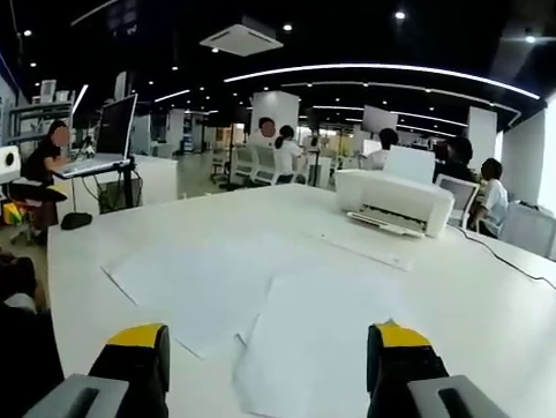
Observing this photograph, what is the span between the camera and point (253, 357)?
0.750 feet

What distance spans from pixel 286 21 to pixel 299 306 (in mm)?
3570

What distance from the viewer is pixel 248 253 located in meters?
0.474

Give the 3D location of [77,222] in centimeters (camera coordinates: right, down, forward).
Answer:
(-53.1, 2.9, 48.4)

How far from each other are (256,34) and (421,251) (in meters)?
3.202

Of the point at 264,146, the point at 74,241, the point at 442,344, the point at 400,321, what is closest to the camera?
the point at 442,344

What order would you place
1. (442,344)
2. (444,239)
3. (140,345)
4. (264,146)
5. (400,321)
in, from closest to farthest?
(140,345) → (442,344) → (400,321) → (444,239) → (264,146)

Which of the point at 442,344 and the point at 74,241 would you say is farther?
the point at 74,241

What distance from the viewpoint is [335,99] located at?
5231 millimetres

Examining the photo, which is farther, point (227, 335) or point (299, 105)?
point (299, 105)

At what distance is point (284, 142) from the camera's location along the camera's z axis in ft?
10.399

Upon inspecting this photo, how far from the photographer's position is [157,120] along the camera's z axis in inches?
184.57

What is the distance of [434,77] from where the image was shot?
3.541 metres

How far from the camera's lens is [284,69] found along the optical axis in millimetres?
4188

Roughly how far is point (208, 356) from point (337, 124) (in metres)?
5.335

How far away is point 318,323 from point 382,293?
142mm

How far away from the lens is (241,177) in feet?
12.613

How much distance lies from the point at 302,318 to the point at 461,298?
32.1cm

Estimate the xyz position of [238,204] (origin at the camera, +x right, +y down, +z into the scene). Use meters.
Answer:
(-0.134, -0.014, 0.811)

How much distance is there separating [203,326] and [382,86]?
5.617 metres

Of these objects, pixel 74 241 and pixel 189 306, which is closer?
pixel 189 306

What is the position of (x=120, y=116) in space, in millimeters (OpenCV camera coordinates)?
(-579, -354, 717)

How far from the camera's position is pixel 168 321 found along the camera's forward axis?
0.262 metres
